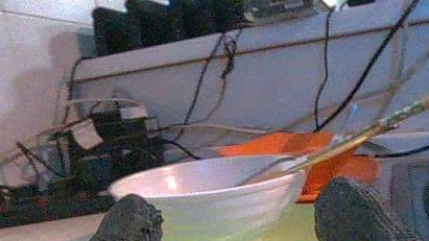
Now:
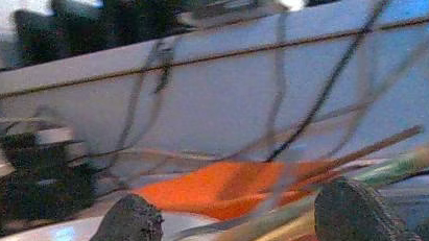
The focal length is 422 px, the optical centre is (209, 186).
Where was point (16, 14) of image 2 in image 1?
[94, 11]
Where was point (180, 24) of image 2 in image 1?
[242, 21]
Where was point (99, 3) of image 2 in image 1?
[168, 2]
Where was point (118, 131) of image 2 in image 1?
[185, 110]
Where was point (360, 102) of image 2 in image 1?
[392, 85]
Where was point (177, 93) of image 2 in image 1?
[238, 77]
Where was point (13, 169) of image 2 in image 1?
[100, 140]
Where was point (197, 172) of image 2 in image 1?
[259, 140]
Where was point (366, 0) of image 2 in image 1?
[399, 1]
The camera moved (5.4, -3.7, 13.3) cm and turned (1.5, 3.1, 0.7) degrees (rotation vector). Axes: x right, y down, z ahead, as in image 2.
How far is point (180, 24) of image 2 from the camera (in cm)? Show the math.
Same point in image 1: (242, 21)
Lens distortion: small
Without the rotation = (242, 21) rotated by (-1.5, -3.1, -0.7) degrees = (217, 34)
Parallax in x = 217 - 180 = 37 px
Pixels from centre = 217 - 209 = 8 px
Depth = (focal length * move right - pixels from centre * move ahead) / parallax = (422 * 5.4 - 8 * 13.3) / 37 = (2278.8 - 106.4) / 37 = 2172.4 / 37 = 58.7 cm
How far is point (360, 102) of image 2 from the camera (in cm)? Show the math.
Same point in image 1: (392, 85)
Lens distortion: small
Without the rotation = (392, 85) rotated by (-1.5, -3.1, -0.7) degrees = (363, 97)
Parallax in y = 97 - 102 = -5 px, too small to triangulate
Depth by eye ~ 51.9 cm
